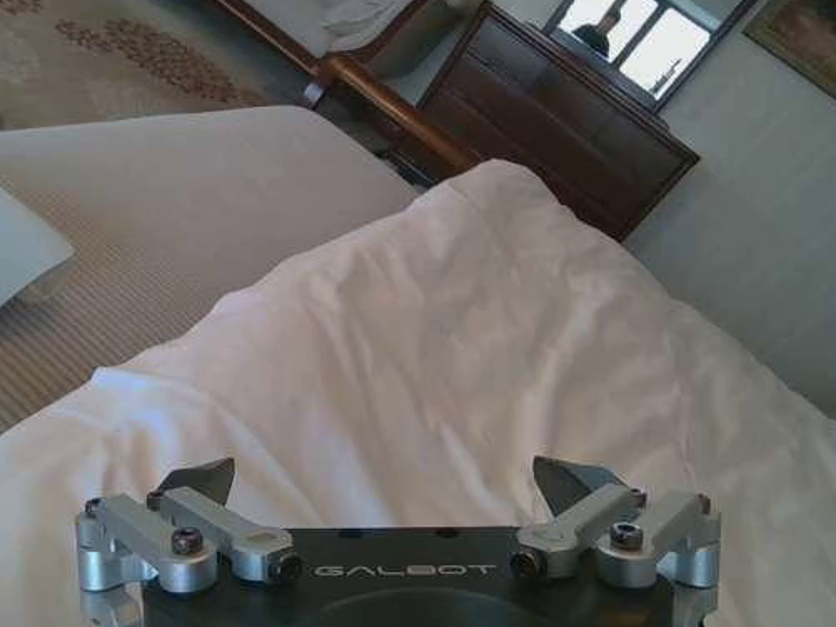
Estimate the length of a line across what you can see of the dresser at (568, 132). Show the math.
Real span ~ 108.8 cm
Edge pixels: (452, 55), (663, 195)
Span in the image = sqrt((663 - 452)**2 + (195 - 55)**2) = 253 px
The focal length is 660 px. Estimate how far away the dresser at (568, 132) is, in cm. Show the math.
Depth = focal length * real span / span in the image = 660 * 108.8 / 253 = 283.8 cm
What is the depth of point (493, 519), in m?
0.49
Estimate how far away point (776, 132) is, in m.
2.93
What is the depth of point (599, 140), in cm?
277.9
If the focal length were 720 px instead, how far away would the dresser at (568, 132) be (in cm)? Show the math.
Depth = focal length * real span / span in the image = 720 * 108.8 / 253 = 309.6 cm
